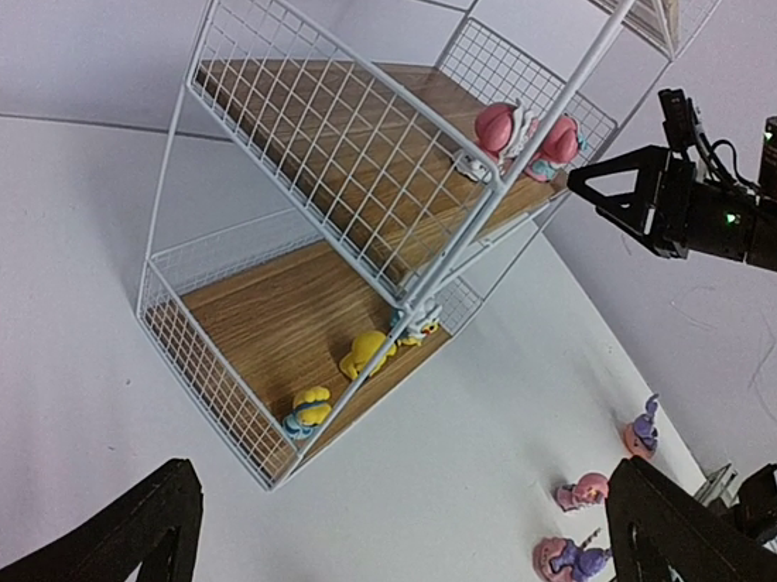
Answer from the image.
**Question:** What translation of the gripper, in its own frame, lands the fingertips on the pink toy at (558, 149)? Report lengths in mm. No need to be exact. Number only. Positive means right and up and forward.
**Answer:** [118, 5, 293]

